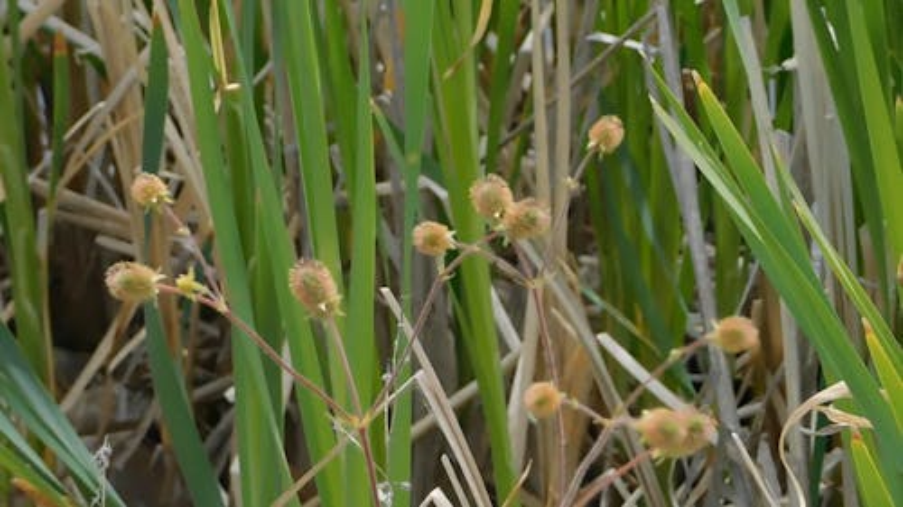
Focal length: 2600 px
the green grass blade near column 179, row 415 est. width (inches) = 0.5
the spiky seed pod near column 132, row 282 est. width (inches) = 0.5
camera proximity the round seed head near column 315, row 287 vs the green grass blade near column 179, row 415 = round seed head
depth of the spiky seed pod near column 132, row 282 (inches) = 32.0
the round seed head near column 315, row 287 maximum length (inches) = 0.8
